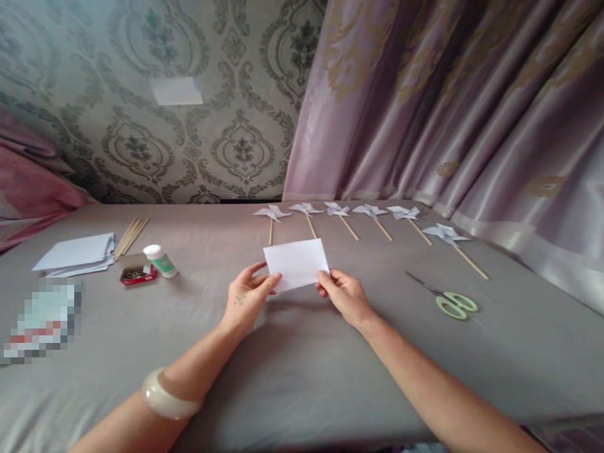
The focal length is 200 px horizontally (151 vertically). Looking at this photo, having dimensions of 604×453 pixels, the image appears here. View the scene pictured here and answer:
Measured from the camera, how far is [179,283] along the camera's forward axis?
37.8cm

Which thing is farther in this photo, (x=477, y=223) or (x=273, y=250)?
(x=477, y=223)

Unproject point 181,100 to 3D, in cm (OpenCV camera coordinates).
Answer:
(-34.4, -47.3, 55.3)

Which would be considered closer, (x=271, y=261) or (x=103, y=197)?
(x=271, y=261)

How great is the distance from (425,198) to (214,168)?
2.737 ft

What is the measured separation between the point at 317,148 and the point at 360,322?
605 millimetres

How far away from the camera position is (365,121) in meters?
0.657

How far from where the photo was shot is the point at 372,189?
820 mm

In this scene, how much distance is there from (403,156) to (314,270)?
2.264 ft

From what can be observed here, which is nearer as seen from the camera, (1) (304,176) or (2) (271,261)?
(2) (271,261)

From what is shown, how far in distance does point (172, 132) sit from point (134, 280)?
607 mm

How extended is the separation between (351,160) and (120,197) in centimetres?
94.8

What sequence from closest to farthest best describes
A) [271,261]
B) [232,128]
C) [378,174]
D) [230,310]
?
1. [230,310]
2. [271,261]
3. [232,128]
4. [378,174]

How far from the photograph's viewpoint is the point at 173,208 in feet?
2.117

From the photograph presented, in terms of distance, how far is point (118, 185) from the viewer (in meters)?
0.729

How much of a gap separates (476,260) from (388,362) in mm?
440

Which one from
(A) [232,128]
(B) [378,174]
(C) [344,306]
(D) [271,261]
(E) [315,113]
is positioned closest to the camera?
(C) [344,306]

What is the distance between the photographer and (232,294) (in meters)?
0.289

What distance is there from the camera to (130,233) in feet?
1.617

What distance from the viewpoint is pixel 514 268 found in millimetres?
550

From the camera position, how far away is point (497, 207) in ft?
2.057

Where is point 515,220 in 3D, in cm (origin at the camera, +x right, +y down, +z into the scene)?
(58.3, -2.1, 63.4)

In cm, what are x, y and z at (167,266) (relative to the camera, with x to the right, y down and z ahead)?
(-27.1, 10.8, 37.3)
